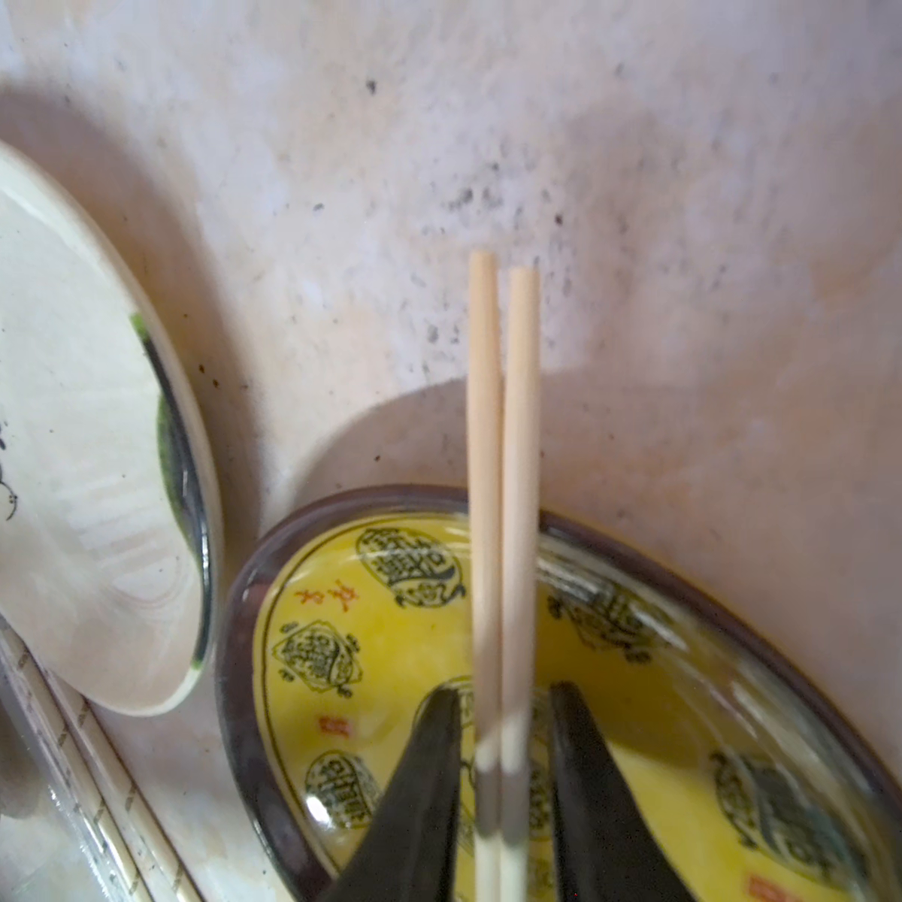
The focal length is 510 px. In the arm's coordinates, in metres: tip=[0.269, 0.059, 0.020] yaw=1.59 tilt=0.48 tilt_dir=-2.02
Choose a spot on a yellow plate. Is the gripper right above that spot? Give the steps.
Yellow plate: pixel (397, 625)
Spot straight below the gripper: (501, 732)
Gap right in the image: about -0.031 m
Gap up in the image: about 0.007 m
Image right, in the arm's axes = (cos(yaw), sin(yaw)) = (cos(1.59), sin(1.59)) = (-0.019, 1.000)
Image up, in the arm's axes = (-sin(yaw), cos(yaw)) = (-1.000, -0.019)
Move = gap right * image right + gap up * image up = -0.031 * (-0.019, 1.000) + 0.007 * (-1.000, -0.019) = (-0.006, -0.031) m
Goal = tip + move = (0.269, 0.059) + (-0.006, -0.031) = (0.263, 0.028) m
Length of the move = sqrt((-0.006)^2 + (-0.031)^2) = 0.032 m
Lined up (within 0.02 m)? 0.032 >= 0.02, so no
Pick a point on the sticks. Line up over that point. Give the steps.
Sticks: pixel (501, 469)
Spot straight below the gripper: (501, 732)
Gap right in the image: about -0.001 m
Gap up in the image: about 0.047 m
Image right, in the arm's axes = (cos(yaw), sin(yaw)) = (cos(1.59), sin(1.59)) = (-0.019, 1.000)
Image up, in the arm's axes = (-sin(yaw), cos(yaw)) = (-1.000, -0.019)
Move = gap right * image right + gap up * image up = -0.001 * (-0.019, 1.000) + 0.047 * (-1.000, -0.019) = (-0.047, -0.002) m
Goal = tip + move = (0.269, 0.059) + (-0.047, -0.002) = (0.222, 0.057) m
Length of the move = sqrt((-0.047)^2 + (-0.002)^2) = 0.047 m
Lined up before the move (within 0.02 m)? 0.047 >= 0.02, so no
